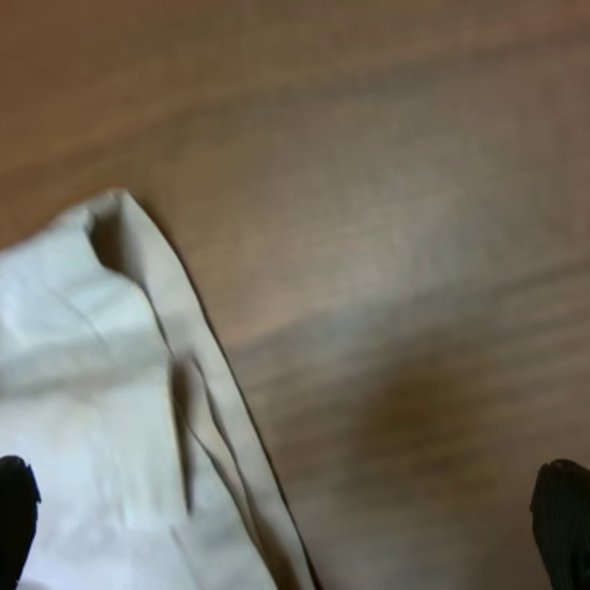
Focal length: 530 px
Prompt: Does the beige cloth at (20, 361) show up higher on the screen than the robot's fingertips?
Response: Yes.

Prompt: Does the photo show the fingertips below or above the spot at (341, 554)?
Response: In the photo, the fingertips are above the spot at (341, 554).

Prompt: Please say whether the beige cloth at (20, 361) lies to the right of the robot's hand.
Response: no

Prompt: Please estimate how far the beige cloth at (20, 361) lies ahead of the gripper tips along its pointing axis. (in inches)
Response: About 5.2 in, forward only.

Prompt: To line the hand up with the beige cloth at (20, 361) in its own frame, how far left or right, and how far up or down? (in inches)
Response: It's 4.7 in to the left and 2.2 in down.

